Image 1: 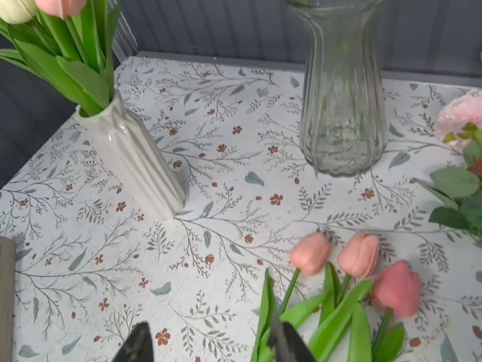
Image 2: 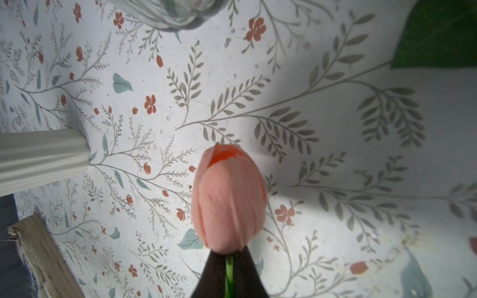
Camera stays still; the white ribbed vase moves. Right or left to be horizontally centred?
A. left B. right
B. right
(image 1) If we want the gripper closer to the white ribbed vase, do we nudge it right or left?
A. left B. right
A. left
